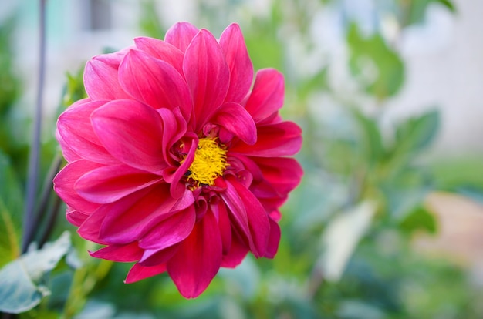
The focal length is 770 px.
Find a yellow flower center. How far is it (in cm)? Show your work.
Position in the image: (207, 162)
Endpoints: (198, 186), (216, 138)
Size in pixels = sqrt((216 - 198)^2 + (186 - 138)^2) = 51 px
True size: about 2.0 cm
Distance from the camera = focal length * true size / size in pixels = 770 * 2.0 / 51 = 30.2 cm
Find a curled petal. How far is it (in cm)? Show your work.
Position in the image: (205, 75)
Endpoints: (200, 129), (204, 30)
Size in pixels = sqrt((204 - 200)^2 + (129 - 30)^2) = 99 px
True size: about 3.7 cm
Distance from the camera = focal length * true size / size in pixels = 770 * 3.7 / 99 = 28.8 cm
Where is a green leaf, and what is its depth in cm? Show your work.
Position in the image: (374, 64)
Endpoints: (349, 26), (395, 94)
Size in pixels = sqrt((395 - 349)^2 + (94 - 26)^2) = 82 px
True size: about 6.6 cm
Distance from the camera = focal length * true size / size in pixels = 770 * 6.6 / 82 = 62.0 cm
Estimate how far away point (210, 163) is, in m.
0.30
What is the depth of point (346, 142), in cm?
69.9
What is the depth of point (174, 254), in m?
0.29
